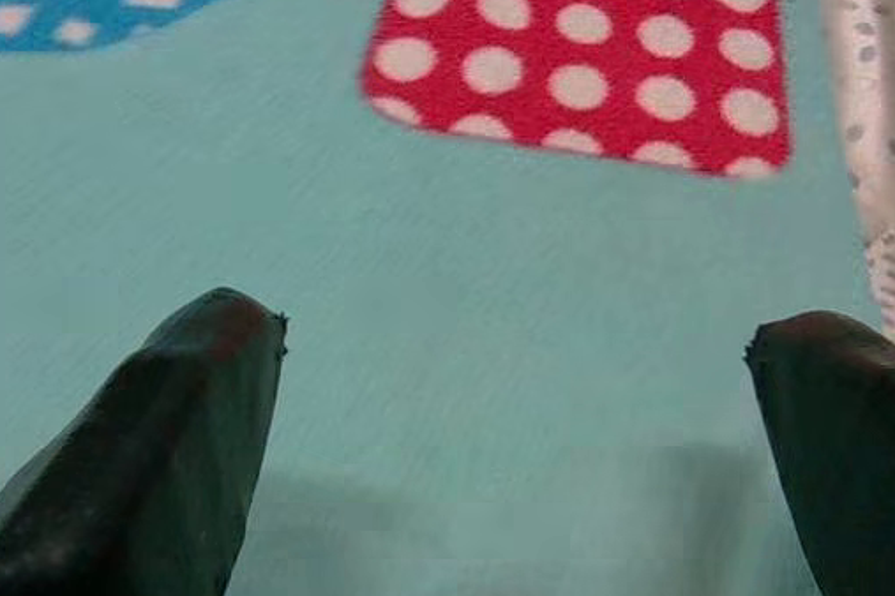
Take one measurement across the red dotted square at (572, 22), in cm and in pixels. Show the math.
Real size ≈ 13.5 cm
Endpoints: (382, 9), (779, 37)
Size in the image = sqrt((779 - 382)^2 + (37 - 9)^2) = 398 px
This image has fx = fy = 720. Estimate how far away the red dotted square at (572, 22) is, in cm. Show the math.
Distance = focal length * real size / size in the image = 720 * 13.5 / 398 = 24.4 cm
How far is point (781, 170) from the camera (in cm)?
21.6
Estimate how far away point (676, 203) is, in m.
0.205
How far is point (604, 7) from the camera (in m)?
0.245
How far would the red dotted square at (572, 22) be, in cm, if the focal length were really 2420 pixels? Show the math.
Distance = focal length * real size / size in the image = 2420 * 13.5 / 398 = 82.1 cm
